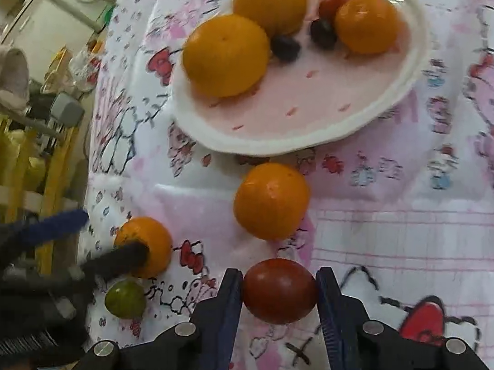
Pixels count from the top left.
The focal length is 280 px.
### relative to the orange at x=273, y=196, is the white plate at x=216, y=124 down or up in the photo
up

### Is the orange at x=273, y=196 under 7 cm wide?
Yes

